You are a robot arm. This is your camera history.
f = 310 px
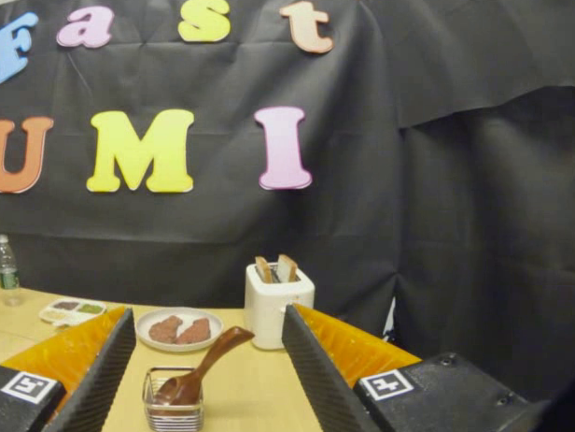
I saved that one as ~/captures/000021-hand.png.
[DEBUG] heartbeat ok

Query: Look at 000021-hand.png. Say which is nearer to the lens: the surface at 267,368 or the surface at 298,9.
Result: The surface at 267,368.
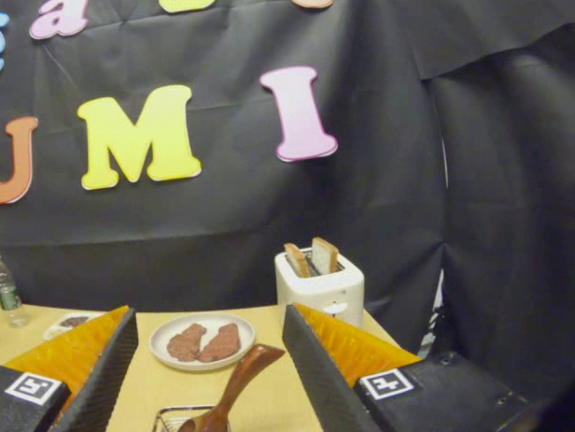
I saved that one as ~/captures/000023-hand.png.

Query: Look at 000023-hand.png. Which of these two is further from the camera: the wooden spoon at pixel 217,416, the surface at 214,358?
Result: The surface at 214,358.
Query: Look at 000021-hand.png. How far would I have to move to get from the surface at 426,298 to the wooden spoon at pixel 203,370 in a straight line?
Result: About 80.4 centimetres.
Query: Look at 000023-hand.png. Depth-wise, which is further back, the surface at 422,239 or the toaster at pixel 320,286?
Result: The surface at 422,239.
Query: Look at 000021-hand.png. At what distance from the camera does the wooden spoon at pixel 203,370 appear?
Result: About 34.2 centimetres.
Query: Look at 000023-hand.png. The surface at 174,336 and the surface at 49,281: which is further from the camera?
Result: The surface at 49,281.
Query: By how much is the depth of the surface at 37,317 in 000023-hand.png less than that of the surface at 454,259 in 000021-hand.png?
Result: 27.1 centimetres.
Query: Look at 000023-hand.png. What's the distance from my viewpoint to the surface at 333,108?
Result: About 78.8 centimetres.
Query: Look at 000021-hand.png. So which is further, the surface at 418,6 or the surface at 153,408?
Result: The surface at 418,6.
